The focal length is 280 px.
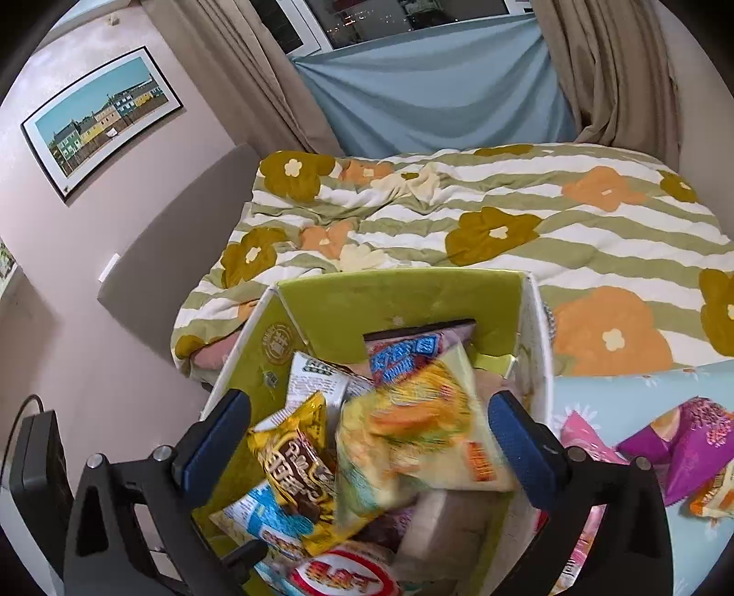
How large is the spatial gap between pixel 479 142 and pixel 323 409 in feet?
4.694

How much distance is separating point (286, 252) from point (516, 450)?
88.0cm

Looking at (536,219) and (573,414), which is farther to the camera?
(536,219)

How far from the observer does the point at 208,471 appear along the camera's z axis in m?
0.070

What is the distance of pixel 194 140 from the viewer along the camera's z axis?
103.0cm

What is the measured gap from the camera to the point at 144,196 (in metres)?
0.860

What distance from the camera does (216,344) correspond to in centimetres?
72.9

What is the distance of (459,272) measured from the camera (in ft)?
0.696

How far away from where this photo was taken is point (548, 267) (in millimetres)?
503

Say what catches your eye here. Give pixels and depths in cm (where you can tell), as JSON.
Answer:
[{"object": "green box", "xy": [404, 294], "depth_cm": 25.2}, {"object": "orange bag", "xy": [716, 500]}, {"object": "floral striped bed", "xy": [505, 220], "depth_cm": 64.6}, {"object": "purple bag", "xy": [679, 436]}, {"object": "pink bag", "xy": [583, 436], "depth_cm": 16.6}, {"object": "light blue table", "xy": [642, 399]}]

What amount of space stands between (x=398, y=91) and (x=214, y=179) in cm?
96.8

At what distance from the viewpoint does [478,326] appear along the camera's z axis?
0.245 m

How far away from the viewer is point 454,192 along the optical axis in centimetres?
80.9

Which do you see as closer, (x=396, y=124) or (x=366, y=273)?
(x=366, y=273)

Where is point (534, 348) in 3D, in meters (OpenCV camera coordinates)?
(0.111, 0.024, 0.163)

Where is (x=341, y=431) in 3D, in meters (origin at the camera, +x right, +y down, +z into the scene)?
(-0.017, 0.077, 0.171)

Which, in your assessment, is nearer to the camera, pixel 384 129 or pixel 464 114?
pixel 464 114

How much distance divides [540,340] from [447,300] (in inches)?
3.87
